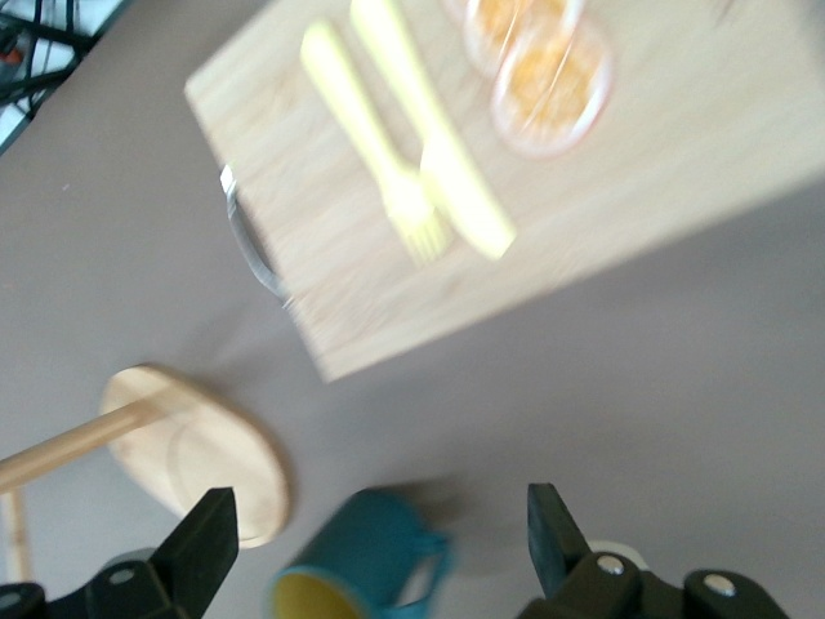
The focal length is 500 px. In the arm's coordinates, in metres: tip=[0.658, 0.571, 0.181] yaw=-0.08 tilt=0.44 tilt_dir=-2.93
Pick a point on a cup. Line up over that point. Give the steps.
Cup: pixel (359, 565)
Going straight down, the gripper lands at: (510, 343)
Offset right in the image ≈ -0.074 m
Offset up in the image ≈ -0.132 m
Image right, in the arm's axes = (cos(yaw), sin(yaw)) = (cos(-0.08), sin(-0.08)) = (0.997, -0.080)
Image up, in the arm's axes = (-sin(yaw), cos(yaw)) = (0.080, 0.997)
Move = offset right × image right + offset up × image up = -0.074 × (0.997, -0.080) + (-0.132) × (0.080, 0.997) = (-0.084, -0.126) m
Target = tip + move = (0.658, 0.571) + (-0.084, -0.126) = (0.574, 0.445) m
Length of the move = √((-0.084)² + (-0.126)²) = 0.151 m
Lined up before the move (within 0.02 m)? 0.151 ≥ 0.02, so no
